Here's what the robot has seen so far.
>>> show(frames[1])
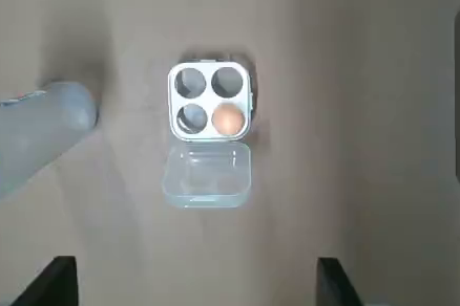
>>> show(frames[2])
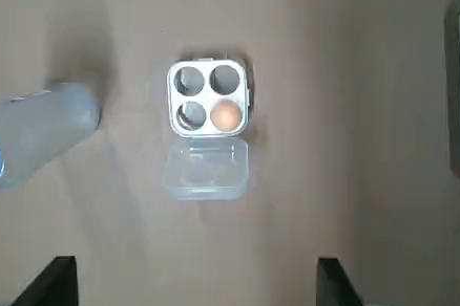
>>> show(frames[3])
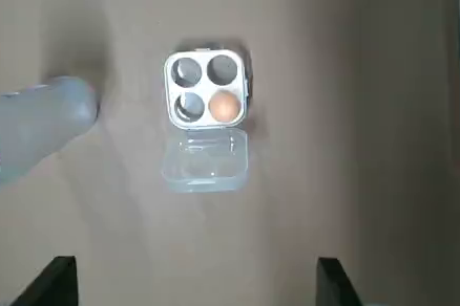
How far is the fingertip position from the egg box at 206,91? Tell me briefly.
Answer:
397 millimeters in a straight line.
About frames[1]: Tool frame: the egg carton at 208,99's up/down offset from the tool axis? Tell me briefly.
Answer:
Estimate: 44 millimeters up.
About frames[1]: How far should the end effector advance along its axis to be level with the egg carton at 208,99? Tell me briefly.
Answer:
Roughly 378 millimeters ahead of the tips.
